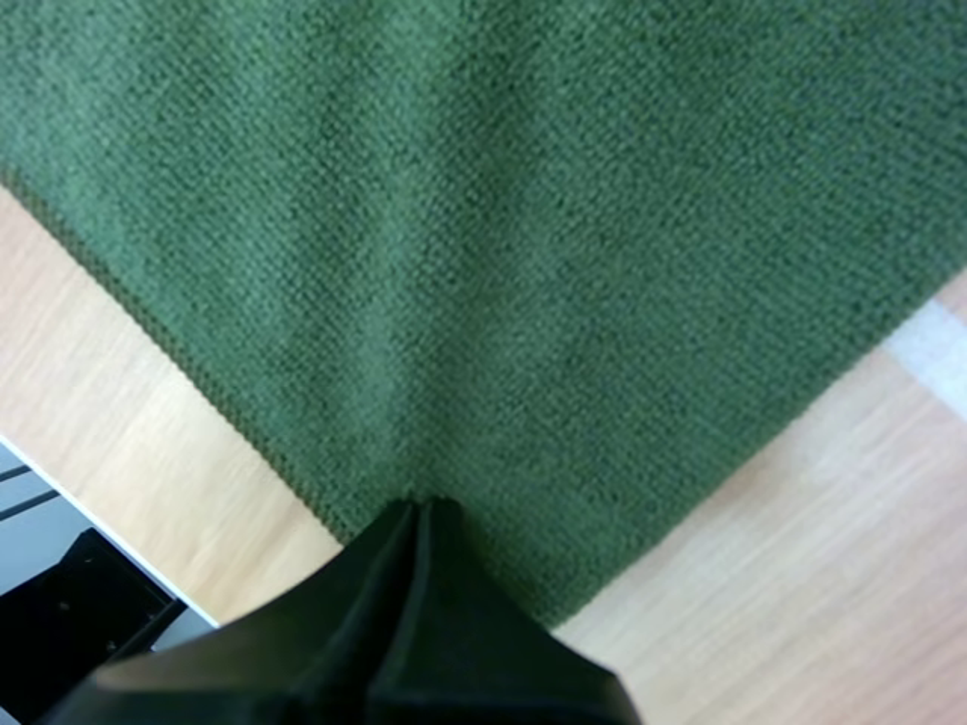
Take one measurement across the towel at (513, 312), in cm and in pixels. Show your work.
True size ~ 14.2 cm
Opposite edges: (130, 312), (911, 312)
Size in pixels = 911 - 130 = 781 px
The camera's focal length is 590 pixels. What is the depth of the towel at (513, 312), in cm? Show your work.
Depth = focal length * true size / size in pixels = 590 * 14.2 / 781 = 10.7 cm
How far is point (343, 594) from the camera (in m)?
0.074
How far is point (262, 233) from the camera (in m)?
0.107
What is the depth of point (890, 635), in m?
0.114
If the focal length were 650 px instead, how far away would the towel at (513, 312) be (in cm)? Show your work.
Depth = focal length * true size / size in pixels = 650 * 14.2 / 781 = 11.8 cm
